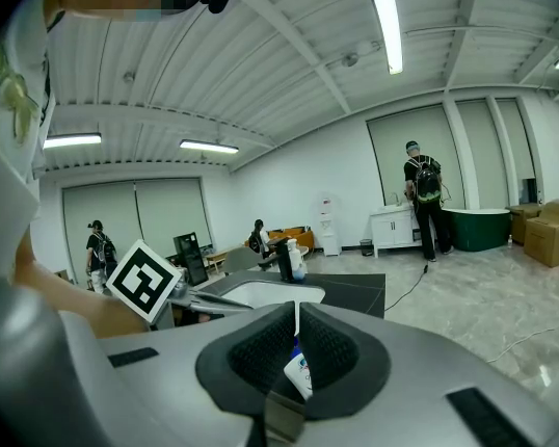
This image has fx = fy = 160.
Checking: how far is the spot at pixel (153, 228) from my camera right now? Close to 3550 millimeters.
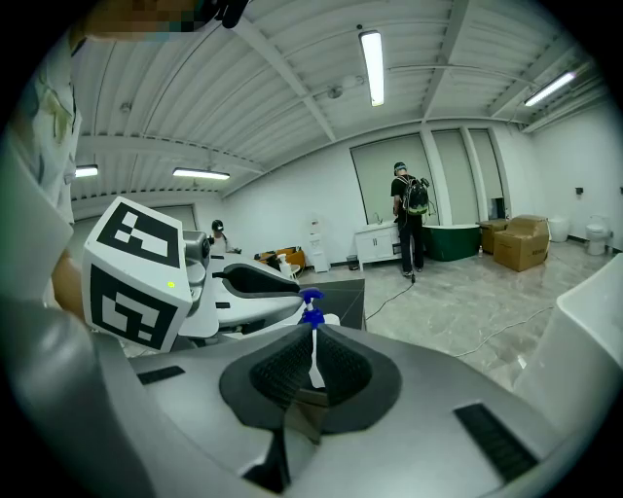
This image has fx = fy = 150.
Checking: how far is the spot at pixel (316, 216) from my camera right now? Close to 3497 millimeters.
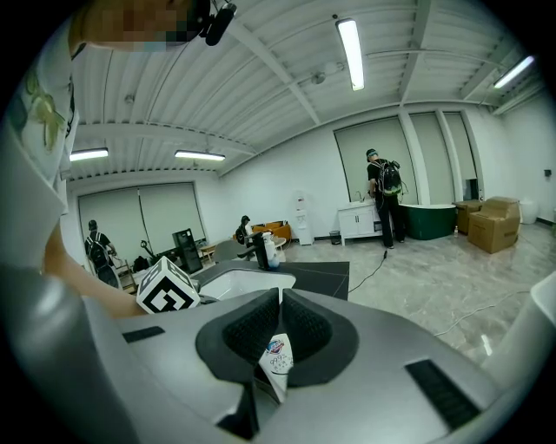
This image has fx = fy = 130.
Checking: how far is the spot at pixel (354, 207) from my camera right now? Close to 2378 millimeters.
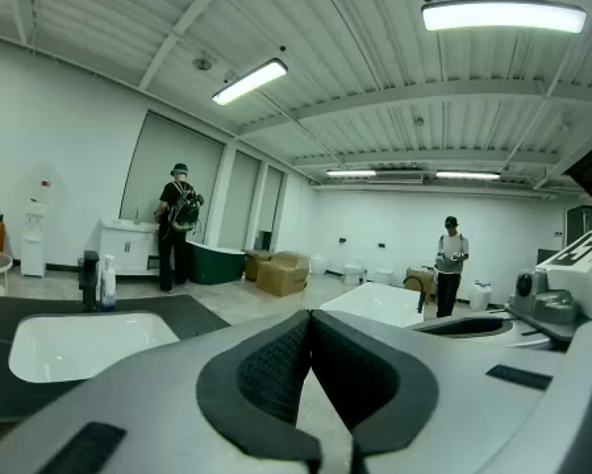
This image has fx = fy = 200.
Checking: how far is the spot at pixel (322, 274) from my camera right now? Close to 5648 millimeters.
